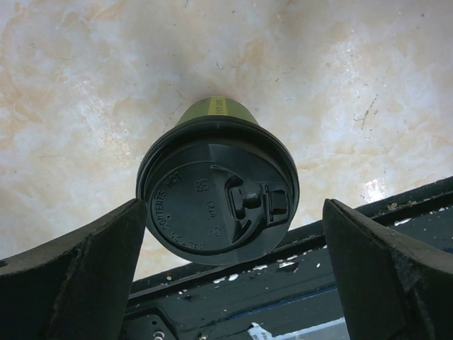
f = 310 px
> Would you mind estimating how wide the black lid at column 218, row 190 is?
Options: 3.4 in | 2.4 in | 1.7 in
3.4 in
